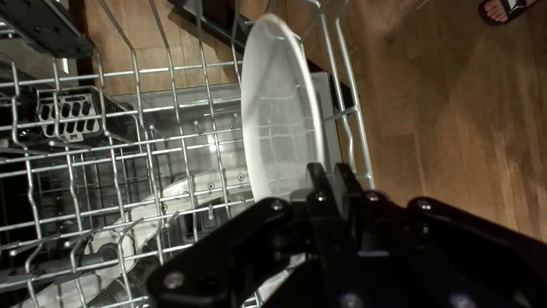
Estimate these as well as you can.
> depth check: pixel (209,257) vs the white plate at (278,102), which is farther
white plate at (278,102)
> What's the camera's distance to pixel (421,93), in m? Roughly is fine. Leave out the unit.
1.13
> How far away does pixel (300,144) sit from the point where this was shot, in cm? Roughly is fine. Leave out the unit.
25
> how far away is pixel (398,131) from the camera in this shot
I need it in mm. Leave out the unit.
1110
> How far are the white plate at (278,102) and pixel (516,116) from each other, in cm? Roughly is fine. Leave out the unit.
130
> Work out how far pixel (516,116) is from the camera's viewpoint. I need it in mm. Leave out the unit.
1190
